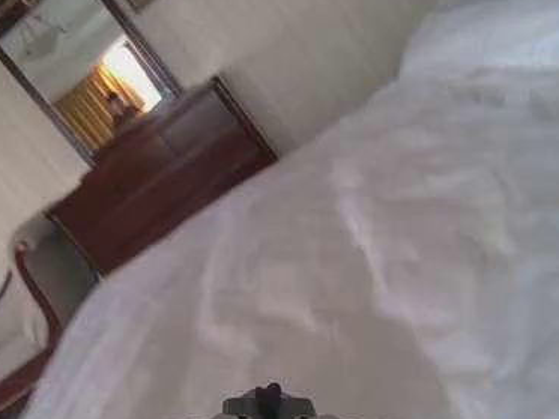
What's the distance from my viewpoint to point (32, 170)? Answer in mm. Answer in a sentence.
Seen from the camera, point (32, 170) lies at a depth of 3448 millimeters.
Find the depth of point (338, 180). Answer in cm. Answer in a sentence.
From the viewpoint of this photo, point (338, 180) is 101.9 centimeters away.
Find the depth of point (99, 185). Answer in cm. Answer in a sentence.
The depth of point (99, 185) is 304.4 centimeters.
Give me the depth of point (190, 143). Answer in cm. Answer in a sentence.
From the lens, point (190, 143) is about 301.0 centimeters away.
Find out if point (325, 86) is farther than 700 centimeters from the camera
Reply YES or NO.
NO.
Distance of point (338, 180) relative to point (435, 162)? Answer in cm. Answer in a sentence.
The real-world distance between point (435, 162) and point (338, 180) is approximately 27.0 centimeters.
